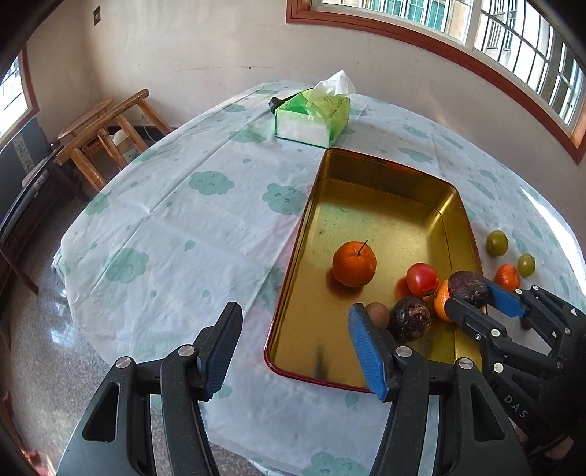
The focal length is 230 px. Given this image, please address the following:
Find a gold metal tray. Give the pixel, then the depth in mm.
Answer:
(366, 172), 258 mm

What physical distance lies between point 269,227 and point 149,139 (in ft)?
6.205

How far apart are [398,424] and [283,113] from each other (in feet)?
1.208

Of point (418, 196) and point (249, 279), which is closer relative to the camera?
point (249, 279)

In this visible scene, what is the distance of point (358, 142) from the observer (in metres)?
0.346

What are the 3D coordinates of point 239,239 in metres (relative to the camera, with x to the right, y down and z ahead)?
(-0.055, -0.009, 0.224)

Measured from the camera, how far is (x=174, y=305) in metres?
0.181

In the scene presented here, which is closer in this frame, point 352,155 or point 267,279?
point 267,279

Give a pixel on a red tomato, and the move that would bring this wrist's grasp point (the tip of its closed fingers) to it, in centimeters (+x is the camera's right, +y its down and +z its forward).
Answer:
[422,279], offset (11.6, -0.6, 4.9)

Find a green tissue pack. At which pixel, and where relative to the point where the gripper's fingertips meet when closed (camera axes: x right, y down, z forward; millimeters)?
(313, 114), offset (29, -232, 160)

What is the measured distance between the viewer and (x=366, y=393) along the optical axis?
0.149 metres

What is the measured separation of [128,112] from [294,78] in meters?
1.606

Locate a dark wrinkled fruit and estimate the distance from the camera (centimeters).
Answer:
(410, 318), 16.0 centimeters

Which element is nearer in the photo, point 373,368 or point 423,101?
point 373,368

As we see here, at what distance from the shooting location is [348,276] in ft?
0.593

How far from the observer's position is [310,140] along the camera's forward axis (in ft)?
1.058

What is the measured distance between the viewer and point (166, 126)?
2.002 feet

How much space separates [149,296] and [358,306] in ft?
0.618

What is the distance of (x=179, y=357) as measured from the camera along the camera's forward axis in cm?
6.9

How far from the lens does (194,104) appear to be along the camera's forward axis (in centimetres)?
109.9

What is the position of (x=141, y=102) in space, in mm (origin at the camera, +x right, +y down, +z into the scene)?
(-528, -505, 523)
